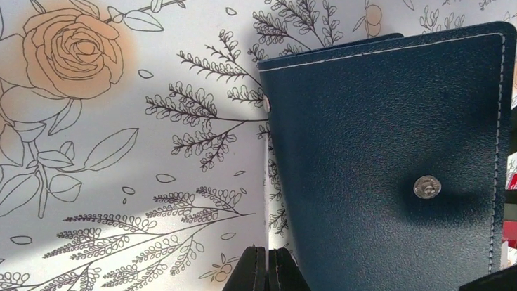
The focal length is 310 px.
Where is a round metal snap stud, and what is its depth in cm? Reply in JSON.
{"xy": [427, 185], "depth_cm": 10.9}
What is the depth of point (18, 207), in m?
0.093
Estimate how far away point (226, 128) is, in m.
0.117
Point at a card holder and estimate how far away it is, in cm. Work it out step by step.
Location: (390, 112)
Opposite edges: (283, 188), (506, 157)
Apparent size = √((506 − 283)² + (188 − 157)²) = 225 px
Actual size ≈ 7.8 cm
Depth = focal length × actual size / apparent size = 310 × 7.8 / 225 = 10.7 cm
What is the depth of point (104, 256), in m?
0.108
